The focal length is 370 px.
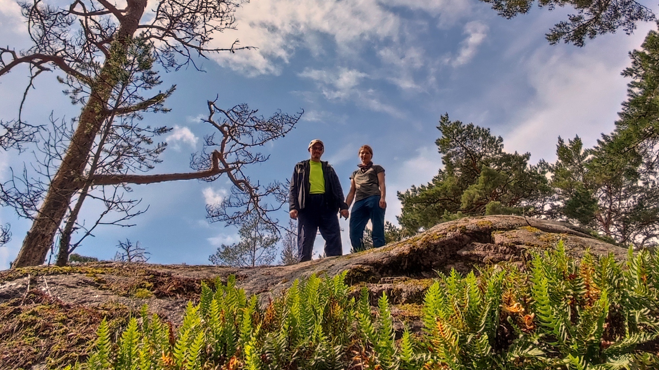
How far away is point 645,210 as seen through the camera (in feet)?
45.9

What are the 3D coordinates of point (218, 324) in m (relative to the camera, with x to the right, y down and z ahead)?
(-0.41, 0.51, 1.40)

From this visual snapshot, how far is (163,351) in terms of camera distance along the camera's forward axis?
131 centimetres

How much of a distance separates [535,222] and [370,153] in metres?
3.00

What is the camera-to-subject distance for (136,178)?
7.15 m

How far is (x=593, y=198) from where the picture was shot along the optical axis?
1339 centimetres

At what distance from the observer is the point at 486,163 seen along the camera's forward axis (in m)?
12.5

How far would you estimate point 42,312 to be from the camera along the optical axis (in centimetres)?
236

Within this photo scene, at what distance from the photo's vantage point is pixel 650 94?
8.71 metres

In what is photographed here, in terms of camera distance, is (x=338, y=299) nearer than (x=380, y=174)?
Yes

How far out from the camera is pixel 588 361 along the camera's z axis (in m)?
1.02

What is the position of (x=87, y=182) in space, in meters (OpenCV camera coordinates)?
(-2.39, -0.03, 3.77)

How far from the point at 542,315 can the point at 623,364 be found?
21 centimetres

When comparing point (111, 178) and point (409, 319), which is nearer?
point (409, 319)

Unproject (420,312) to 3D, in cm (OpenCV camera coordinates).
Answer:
(49, 69, 201)

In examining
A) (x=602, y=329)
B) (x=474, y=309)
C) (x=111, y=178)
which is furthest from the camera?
(x=111, y=178)

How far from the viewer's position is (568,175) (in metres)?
14.1

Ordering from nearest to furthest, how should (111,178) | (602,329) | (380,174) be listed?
(602,329), (380,174), (111,178)

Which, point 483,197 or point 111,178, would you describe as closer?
point 111,178

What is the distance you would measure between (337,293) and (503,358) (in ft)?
2.55

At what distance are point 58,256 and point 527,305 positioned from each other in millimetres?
3786

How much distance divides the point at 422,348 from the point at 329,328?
36 centimetres

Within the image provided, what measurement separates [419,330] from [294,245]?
13541 mm
